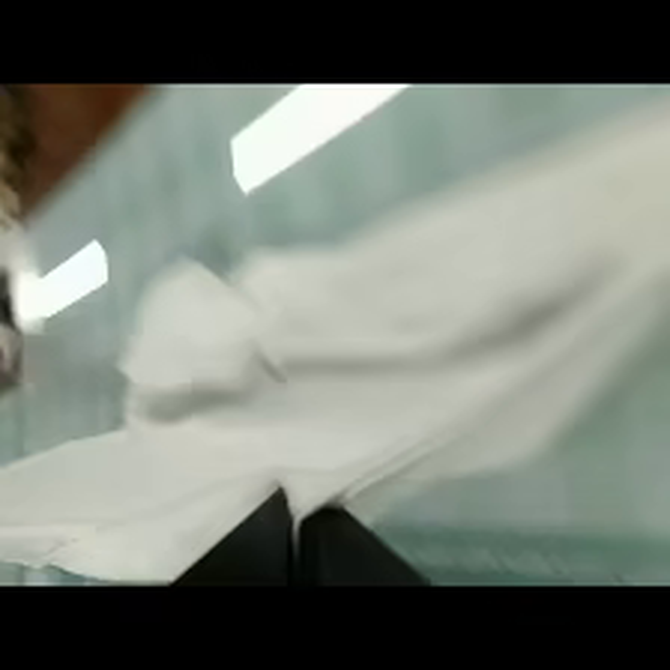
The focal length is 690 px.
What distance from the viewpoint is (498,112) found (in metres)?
0.366

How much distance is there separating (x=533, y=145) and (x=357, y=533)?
10.62 inches

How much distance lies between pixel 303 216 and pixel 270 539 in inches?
14.16

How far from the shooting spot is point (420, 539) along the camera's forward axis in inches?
16.47

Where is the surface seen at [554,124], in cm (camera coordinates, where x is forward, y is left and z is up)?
(34.1, -13.1, 12.3)

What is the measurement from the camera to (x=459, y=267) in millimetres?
378

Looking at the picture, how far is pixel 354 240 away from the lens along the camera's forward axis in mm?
442

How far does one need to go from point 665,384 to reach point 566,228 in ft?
0.284

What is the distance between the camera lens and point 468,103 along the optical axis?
0.380 m

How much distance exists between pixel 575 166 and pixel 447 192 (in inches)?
2.93

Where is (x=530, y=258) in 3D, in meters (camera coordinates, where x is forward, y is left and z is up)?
(0.348, -0.122, 0.058)

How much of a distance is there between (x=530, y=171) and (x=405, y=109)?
0.331ft

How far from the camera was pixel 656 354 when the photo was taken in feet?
1.048

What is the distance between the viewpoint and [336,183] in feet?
1.500

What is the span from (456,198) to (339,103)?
5.02 inches

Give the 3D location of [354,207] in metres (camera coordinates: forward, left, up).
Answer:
(0.444, -0.041, 0.107)

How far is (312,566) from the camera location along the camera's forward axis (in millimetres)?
168

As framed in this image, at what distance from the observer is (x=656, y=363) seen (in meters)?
0.319
